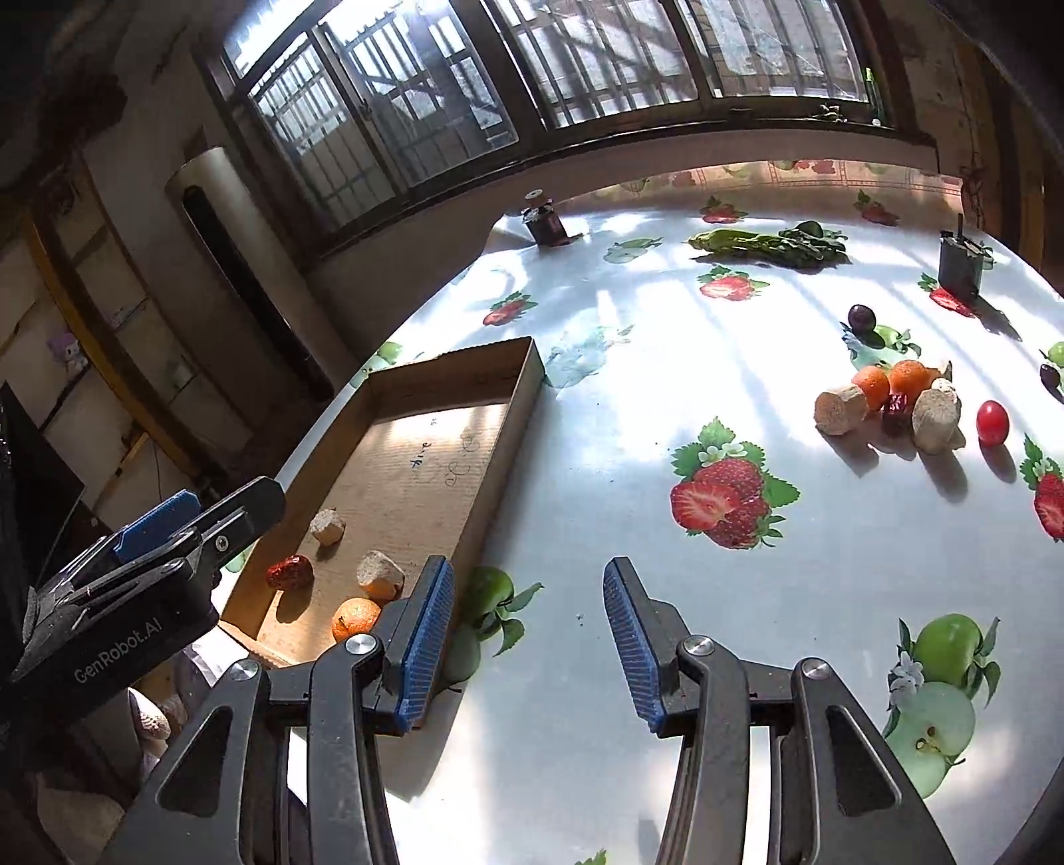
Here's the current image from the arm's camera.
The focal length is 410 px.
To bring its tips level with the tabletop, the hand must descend 7.9 centimetres.
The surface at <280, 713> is 13.4 centimetres above the tabletop.
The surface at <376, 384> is 2.5 centimetres above the tabletop.
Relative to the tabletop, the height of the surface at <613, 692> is 0.0 centimetres.
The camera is 18.9 centimetres above the tabletop.
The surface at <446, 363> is 2.8 centimetres above the tabletop.
